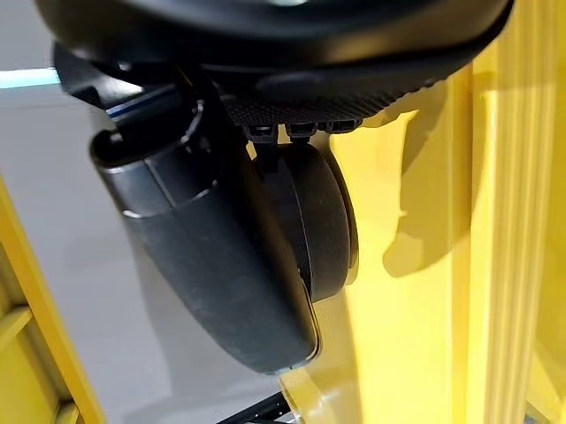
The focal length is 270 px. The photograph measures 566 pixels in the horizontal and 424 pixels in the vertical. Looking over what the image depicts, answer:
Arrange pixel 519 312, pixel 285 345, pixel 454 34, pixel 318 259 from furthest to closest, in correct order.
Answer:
pixel 318 259 > pixel 519 312 > pixel 285 345 > pixel 454 34

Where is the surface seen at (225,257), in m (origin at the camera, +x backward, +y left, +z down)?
(-0.060, 0.013, 0.008)

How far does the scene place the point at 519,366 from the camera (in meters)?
0.12

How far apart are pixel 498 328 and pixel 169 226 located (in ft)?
0.47

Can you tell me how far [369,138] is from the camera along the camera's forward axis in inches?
5.82

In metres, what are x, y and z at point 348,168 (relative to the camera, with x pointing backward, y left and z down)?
(-0.172, -0.043, -0.034)

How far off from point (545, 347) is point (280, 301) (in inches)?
5.62

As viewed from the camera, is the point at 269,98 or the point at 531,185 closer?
the point at 269,98

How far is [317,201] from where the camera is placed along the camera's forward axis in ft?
0.54

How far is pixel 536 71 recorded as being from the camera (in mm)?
95

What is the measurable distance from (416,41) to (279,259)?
0.175 ft

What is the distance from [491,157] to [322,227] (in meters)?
0.09

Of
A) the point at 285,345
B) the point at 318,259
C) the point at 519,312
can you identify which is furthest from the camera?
the point at 318,259

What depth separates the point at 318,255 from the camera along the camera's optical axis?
16.7 cm

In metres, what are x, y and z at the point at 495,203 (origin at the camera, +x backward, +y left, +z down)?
(-0.103, -0.082, -0.007)

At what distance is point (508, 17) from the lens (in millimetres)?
52

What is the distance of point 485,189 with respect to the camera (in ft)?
0.34

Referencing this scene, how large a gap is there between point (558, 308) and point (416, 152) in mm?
99

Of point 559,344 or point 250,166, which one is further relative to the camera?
point 559,344

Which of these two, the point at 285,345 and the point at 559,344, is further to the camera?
the point at 559,344

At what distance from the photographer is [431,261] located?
128 millimetres

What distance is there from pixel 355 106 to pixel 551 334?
14.9cm

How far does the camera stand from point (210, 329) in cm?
7.3
